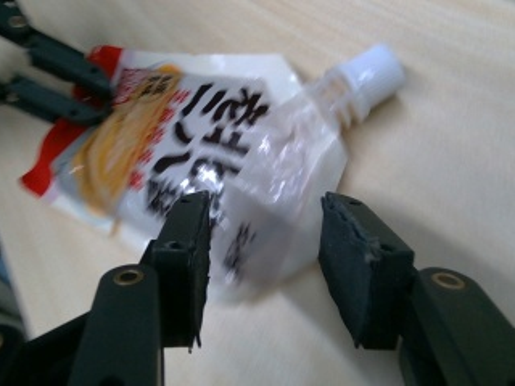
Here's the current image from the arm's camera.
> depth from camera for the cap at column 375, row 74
The depth is 10.9 centimetres.
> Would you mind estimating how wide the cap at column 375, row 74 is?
I'd estimate 1.5 centimetres.
